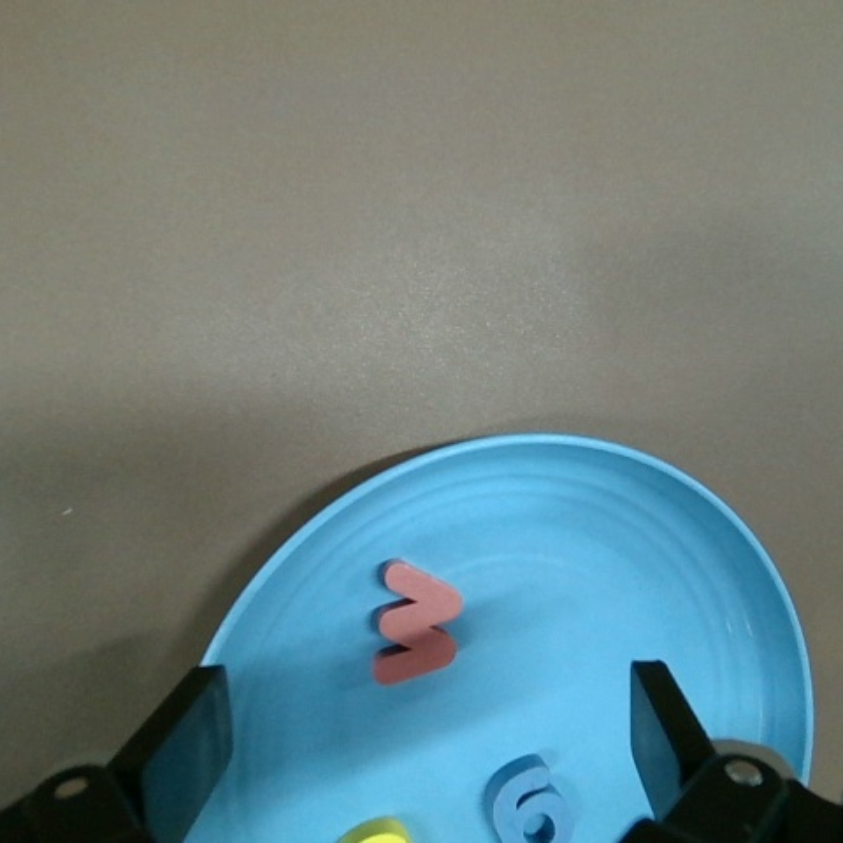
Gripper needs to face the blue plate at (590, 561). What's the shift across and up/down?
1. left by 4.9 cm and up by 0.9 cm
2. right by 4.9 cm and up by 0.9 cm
2
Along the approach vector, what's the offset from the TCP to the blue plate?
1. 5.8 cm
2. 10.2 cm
1
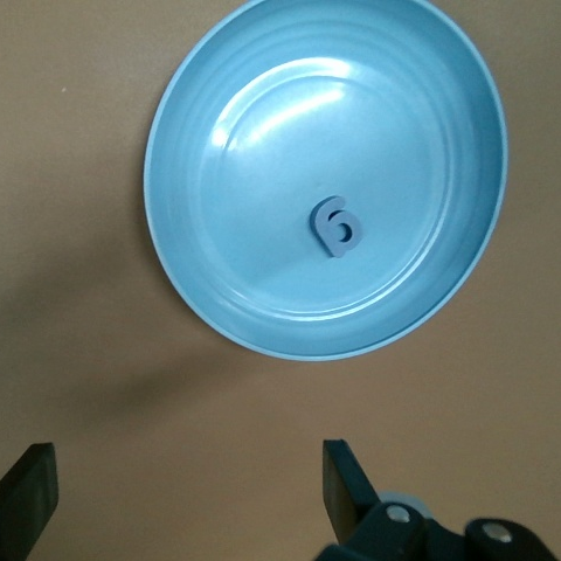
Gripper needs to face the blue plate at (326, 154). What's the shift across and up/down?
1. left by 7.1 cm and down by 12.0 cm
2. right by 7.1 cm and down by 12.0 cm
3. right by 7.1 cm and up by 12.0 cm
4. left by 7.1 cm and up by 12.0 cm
3
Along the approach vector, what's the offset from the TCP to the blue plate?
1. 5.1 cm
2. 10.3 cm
2
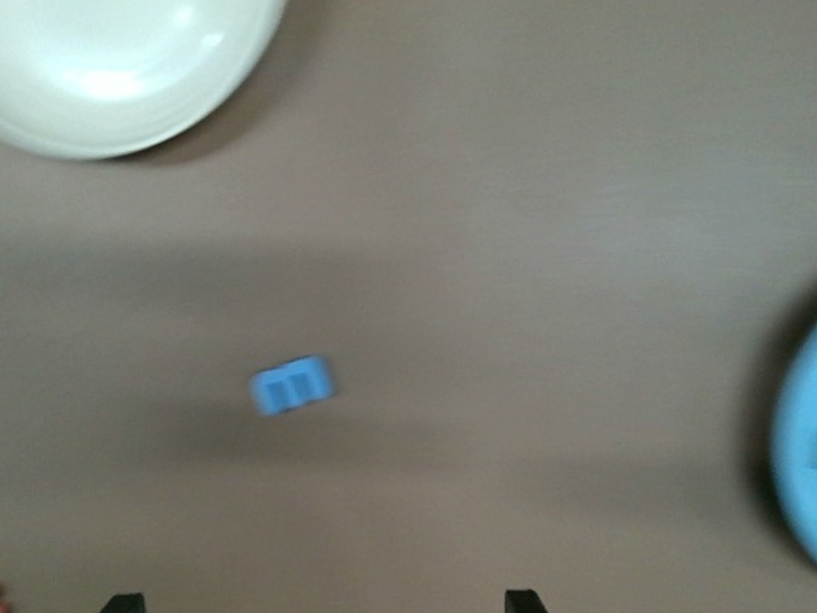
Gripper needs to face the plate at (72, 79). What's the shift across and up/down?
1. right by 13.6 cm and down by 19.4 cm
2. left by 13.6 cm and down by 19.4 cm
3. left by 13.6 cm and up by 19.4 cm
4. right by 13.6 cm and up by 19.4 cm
3
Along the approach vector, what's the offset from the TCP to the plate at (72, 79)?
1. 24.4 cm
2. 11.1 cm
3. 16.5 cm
3
